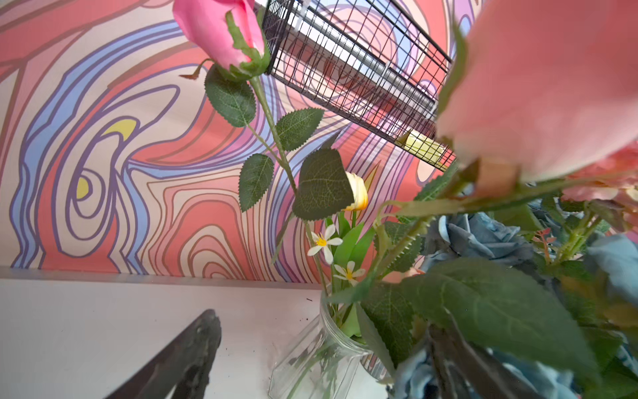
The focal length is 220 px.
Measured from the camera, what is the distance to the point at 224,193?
405mm

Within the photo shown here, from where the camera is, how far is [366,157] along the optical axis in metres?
0.480

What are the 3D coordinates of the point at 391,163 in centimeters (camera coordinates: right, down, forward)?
(16.3, -6.9, 51.0)

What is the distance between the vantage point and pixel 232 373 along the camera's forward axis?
0.327 m

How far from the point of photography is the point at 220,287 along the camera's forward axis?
17.39 inches

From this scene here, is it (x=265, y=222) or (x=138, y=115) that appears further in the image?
(x=265, y=222)

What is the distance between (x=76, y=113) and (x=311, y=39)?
32.2cm

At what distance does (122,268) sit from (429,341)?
500 millimetres

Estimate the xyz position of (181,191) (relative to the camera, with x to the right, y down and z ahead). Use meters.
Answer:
(-0.234, -0.007, 0.377)

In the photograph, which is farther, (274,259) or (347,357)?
(274,259)

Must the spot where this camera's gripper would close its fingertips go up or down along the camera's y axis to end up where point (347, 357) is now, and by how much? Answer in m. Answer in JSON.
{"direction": "down", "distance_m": 0.132}

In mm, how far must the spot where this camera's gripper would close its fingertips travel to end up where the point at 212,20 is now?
173

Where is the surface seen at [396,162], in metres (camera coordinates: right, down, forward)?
(0.175, -0.073, 0.513)

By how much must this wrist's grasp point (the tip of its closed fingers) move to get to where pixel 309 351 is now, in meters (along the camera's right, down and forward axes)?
(-0.014, 0.138, 0.194)

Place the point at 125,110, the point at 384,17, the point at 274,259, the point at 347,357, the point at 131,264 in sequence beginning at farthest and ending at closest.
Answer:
the point at 274,259 → the point at 131,264 → the point at 384,17 → the point at 125,110 → the point at 347,357

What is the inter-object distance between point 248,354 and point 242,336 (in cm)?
3.0

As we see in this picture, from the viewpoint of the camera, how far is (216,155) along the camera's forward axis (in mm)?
374

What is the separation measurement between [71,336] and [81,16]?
36.4 cm

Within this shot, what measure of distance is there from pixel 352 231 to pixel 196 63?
0.987ft

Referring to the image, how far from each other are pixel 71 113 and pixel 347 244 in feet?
1.265

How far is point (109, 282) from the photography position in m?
0.362

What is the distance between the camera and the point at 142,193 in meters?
0.356

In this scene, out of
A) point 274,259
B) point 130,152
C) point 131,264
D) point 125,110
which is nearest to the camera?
point 125,110

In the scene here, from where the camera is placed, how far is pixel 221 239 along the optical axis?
44.1 cm

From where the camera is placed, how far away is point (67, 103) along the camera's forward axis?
0.282 metres

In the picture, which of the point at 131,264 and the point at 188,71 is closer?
the point at 188,71

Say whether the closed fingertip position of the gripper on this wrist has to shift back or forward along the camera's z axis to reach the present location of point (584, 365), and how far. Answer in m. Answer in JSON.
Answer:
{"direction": "back", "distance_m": 0.032}
